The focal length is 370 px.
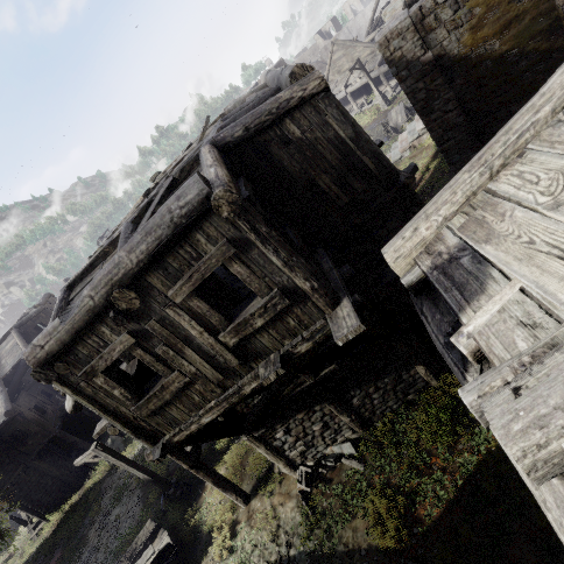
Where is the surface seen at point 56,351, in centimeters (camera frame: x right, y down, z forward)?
(-382, 117, 613)

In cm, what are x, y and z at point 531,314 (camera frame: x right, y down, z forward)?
(146, 19, 224)

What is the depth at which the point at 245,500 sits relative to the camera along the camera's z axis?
1189 cm

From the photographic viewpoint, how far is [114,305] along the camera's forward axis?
19.5 ft

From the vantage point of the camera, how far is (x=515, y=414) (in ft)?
5.79

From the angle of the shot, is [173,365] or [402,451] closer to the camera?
[173,365]

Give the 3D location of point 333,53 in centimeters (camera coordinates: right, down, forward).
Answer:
(509, -2284, 3789)

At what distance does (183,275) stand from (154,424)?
3.29 m

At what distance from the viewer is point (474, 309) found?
2.62 metres

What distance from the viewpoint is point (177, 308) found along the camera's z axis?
604 cm

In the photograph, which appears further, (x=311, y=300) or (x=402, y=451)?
(x=402, y=451)

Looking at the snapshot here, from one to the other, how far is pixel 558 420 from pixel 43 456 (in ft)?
98.7

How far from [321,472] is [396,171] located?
8402mm

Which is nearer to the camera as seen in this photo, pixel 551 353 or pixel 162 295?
pixel 551 353

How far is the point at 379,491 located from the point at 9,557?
3169cm

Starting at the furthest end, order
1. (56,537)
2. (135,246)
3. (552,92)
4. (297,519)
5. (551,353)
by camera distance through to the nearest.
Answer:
1. (56,537)
2. (297,519)
3. (135,246)
4. (552,92)
5. (551,353)

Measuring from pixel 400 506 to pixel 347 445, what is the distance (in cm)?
223

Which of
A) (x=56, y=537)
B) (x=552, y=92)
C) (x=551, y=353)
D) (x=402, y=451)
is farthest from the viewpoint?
(x=56, y=537)

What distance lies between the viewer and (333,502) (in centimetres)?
960

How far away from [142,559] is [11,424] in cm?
1559

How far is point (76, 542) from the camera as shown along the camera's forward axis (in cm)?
1883

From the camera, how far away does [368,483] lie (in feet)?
30.7

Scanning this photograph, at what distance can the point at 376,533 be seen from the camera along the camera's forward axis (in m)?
8.09
